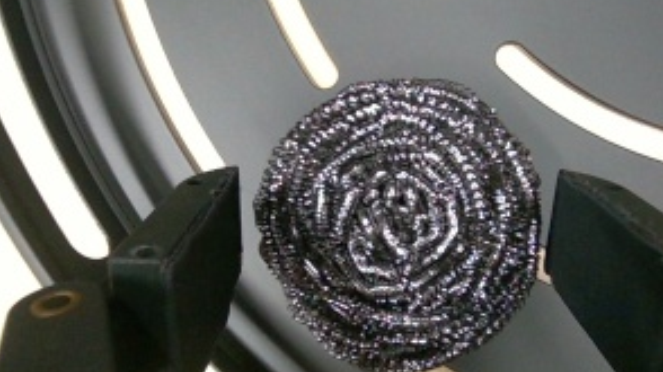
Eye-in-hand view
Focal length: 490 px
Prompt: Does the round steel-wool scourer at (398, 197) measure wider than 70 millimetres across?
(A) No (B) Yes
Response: (A) No

